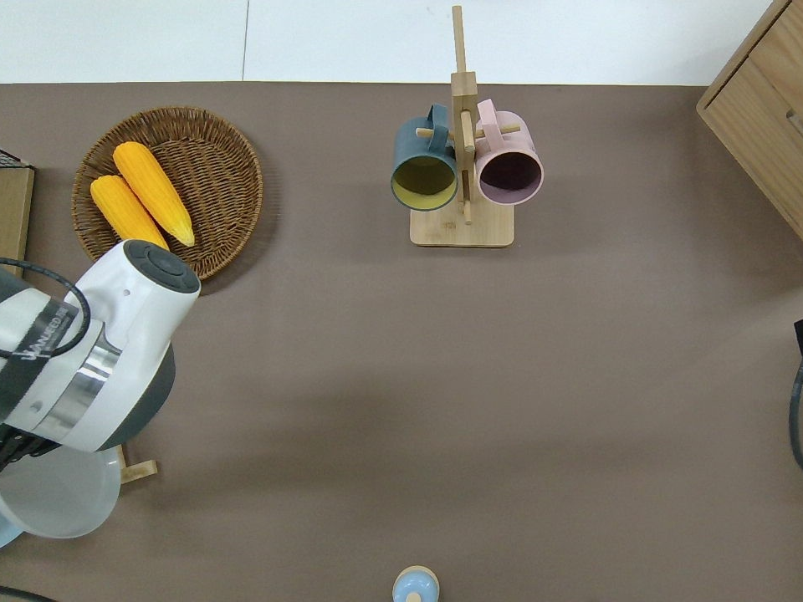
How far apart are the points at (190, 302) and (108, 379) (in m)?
0.10
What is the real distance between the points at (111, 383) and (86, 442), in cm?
5.0
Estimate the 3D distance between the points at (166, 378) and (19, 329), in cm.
10.9
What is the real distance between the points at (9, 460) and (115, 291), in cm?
29.7
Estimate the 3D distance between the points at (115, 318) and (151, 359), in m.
0.04
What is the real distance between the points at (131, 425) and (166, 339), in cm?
7.7
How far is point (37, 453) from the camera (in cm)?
62.7
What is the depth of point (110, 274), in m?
0.48
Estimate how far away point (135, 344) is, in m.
0.46
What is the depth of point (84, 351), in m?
0.43
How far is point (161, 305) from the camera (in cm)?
48.2
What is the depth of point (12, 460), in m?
0.61
